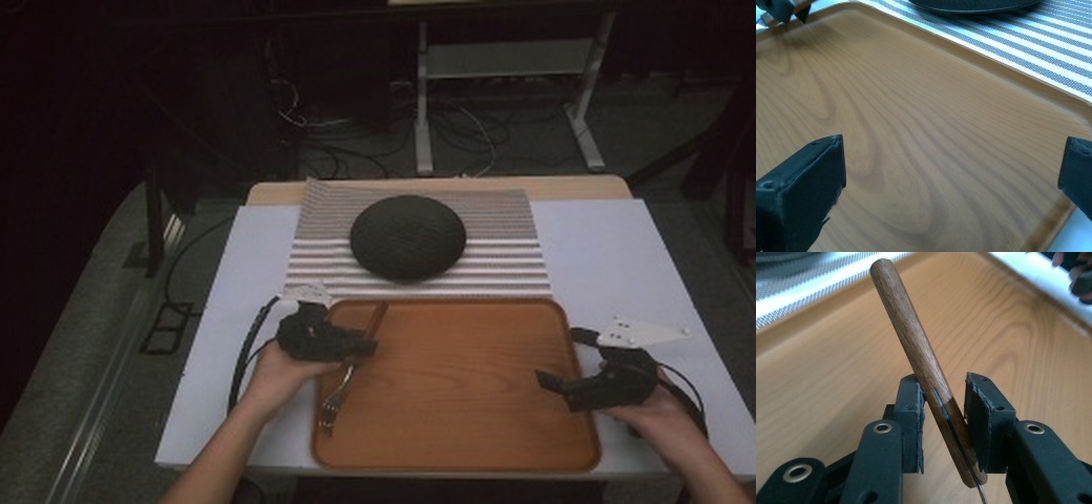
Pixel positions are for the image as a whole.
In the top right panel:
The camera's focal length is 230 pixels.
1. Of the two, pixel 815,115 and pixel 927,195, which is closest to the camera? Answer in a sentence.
Between pixel 815,115 and pixel 927,195, the one that comes first in depth is pixel 927,195.
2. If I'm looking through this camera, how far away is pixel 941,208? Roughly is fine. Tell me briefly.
Pixel 941,208 sits 13 centimeters from the camera.
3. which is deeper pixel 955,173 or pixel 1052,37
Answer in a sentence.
Comparing pixel 955,173 with pixel 1052,37, the object at greater depth is pixel 1052,37.
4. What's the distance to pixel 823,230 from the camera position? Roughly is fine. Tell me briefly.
The camera is separated from pixel 823,230 by 13 centimeters.
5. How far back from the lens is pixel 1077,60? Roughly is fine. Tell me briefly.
The photo places pixel 1077,60 at a depth of 22 centimeters.
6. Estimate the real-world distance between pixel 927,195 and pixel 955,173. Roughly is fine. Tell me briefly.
The distance of pixel 927,195 from pixel 955,173 is about 2 centimeters.
